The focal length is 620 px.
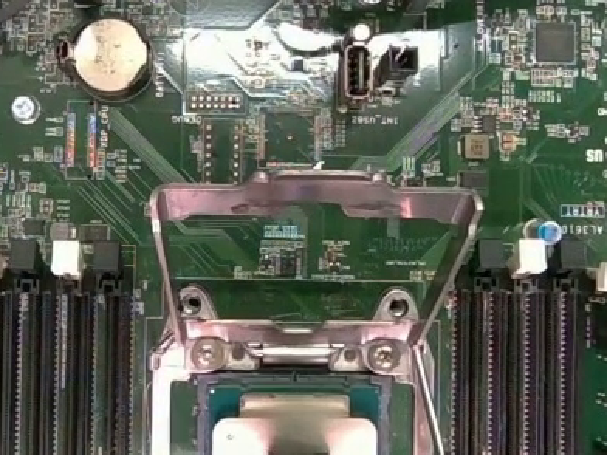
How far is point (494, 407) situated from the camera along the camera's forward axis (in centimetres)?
16.9

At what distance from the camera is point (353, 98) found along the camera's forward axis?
15.9 centimetres

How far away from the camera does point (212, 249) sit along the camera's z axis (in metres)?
0.17

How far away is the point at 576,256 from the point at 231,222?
8.9 centimetres

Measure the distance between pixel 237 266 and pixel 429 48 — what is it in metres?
0.08

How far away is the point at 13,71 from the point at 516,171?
0.14 metres

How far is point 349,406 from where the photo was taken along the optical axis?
16.2 centimetres

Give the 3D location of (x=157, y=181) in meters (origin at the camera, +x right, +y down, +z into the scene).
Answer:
(-0.040, -0.012, 0.166)

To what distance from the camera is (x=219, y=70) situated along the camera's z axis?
0.554ft

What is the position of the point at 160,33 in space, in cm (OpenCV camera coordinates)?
(-4.0, -5.4, 16.8)

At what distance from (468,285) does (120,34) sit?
0.379 ft

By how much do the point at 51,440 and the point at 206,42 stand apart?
0.381 feet

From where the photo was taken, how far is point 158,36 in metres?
0.17

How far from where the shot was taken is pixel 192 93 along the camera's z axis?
16.8cm

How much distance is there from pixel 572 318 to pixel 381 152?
6.8 cm

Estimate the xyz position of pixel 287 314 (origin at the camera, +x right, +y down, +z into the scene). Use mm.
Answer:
(-5, 24, 168)

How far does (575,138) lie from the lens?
0.580 ft

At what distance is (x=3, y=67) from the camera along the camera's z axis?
0.536ft
